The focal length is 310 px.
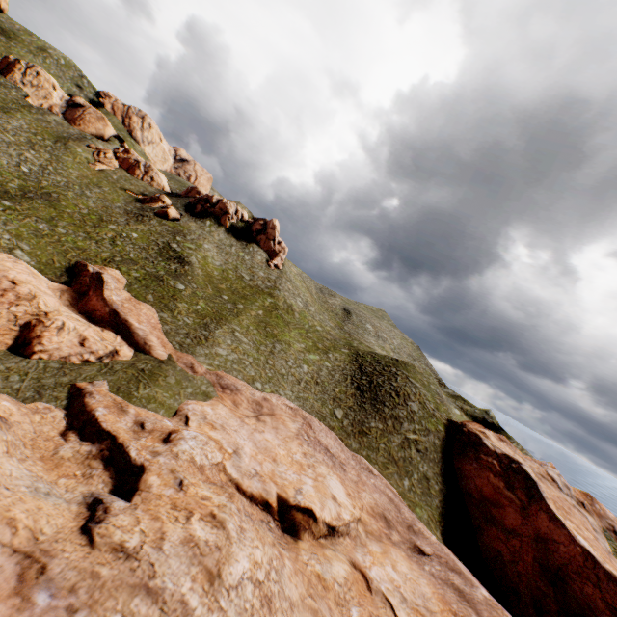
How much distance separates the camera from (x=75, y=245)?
40.0m

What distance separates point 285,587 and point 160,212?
58938 millimetres

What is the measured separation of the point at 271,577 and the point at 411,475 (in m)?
23.0

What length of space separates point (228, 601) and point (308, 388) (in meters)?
26.2

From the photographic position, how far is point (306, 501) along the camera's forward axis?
20.1 meters

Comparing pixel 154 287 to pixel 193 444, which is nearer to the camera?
pixel 193 444

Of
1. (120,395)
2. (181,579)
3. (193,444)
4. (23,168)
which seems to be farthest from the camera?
(23,168)

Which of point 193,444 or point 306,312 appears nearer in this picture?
point 193,444

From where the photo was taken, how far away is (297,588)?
15344 millimetres

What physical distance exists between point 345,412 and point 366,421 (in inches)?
105

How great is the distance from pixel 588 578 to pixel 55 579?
128 feet

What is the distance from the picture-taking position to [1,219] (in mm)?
35906

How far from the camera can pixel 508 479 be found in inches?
1305

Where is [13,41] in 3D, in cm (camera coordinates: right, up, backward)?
(-7303, 6588, -7625)

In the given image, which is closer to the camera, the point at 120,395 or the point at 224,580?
the point at 224,580

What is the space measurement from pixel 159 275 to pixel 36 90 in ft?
209

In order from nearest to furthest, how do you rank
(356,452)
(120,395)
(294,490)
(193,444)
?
1. (193,444)
2. (294,490)
3. (120,395)
4. (356,452)

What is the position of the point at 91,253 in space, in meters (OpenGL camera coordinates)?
(-28.50, 7.27, -40.44)

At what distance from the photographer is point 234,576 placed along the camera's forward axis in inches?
497

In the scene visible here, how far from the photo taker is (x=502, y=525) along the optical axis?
30.6 m

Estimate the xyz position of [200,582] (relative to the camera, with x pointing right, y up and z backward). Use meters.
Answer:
(-4.10, -10.37, -11.66)

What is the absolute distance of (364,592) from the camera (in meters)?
17.6

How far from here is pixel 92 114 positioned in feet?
232
